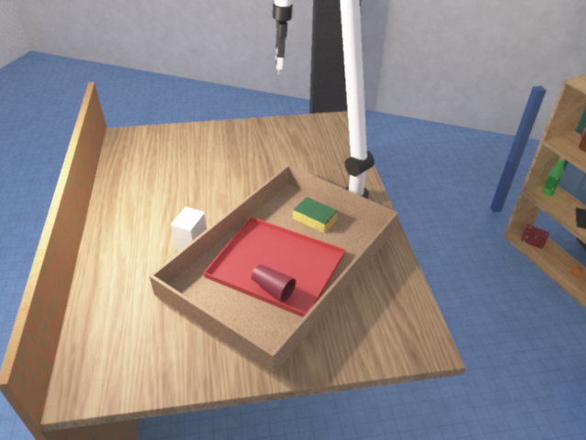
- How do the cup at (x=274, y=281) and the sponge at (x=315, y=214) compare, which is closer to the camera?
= cup
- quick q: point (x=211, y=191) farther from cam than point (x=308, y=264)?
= yep
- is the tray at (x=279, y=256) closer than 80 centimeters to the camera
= nope
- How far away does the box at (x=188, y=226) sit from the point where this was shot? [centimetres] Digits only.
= 141
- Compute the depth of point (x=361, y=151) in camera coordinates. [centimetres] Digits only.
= 151
